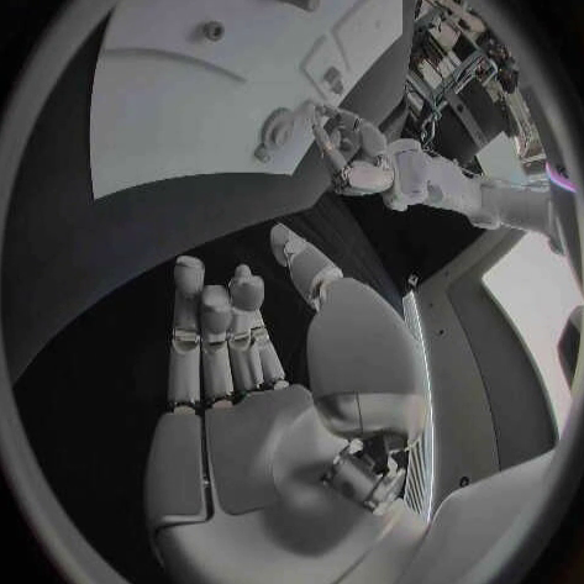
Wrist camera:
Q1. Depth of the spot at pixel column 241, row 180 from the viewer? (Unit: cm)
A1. ~27.0cm

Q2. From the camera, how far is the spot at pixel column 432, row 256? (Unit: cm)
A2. ~206.5cm

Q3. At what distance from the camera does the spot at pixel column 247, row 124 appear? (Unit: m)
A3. ~0.172m

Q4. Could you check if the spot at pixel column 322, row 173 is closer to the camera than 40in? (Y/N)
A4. Y

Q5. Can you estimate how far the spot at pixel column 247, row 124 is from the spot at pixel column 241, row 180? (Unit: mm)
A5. ~105mm

